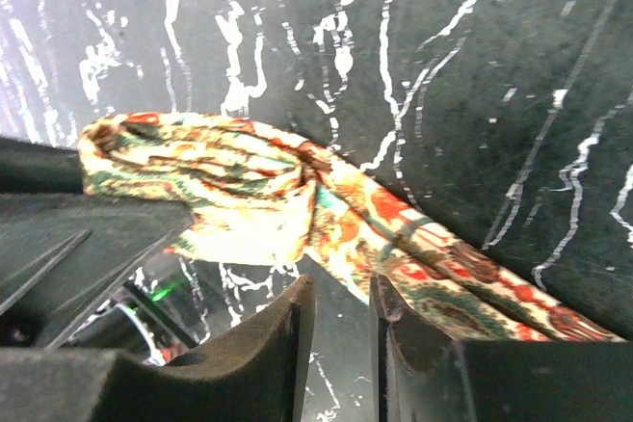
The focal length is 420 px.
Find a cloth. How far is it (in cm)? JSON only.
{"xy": [284, 202], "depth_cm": 15.8}
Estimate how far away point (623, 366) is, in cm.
3.3
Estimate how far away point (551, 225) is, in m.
0.121
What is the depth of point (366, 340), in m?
0.206
